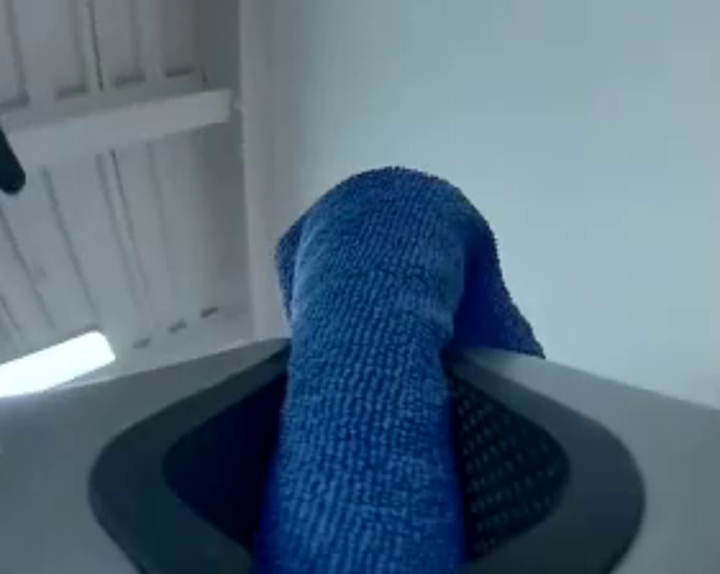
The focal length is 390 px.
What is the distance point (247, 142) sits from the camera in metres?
1.510

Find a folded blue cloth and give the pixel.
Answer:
[380,329]

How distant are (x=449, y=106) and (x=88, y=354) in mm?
1588

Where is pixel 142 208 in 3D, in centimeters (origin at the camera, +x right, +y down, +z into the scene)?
(-107.9, -33.1, 177.5)

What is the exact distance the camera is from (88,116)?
113.8cm

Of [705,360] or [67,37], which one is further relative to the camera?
[67,37]

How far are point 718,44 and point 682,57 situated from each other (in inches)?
2.75

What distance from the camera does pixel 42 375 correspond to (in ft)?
4.378

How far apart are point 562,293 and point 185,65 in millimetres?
1705

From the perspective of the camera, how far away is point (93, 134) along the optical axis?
1187mm

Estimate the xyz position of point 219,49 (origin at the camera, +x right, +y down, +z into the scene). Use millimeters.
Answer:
(-597, -922, 1322)

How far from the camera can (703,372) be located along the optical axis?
2.537 feet

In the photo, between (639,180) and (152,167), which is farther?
(152,167)

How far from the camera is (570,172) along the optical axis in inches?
30.31

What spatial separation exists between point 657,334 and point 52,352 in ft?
6.241

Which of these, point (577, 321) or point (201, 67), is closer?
point (577, 321)

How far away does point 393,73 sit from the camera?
949 millimetres

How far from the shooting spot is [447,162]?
0.993m
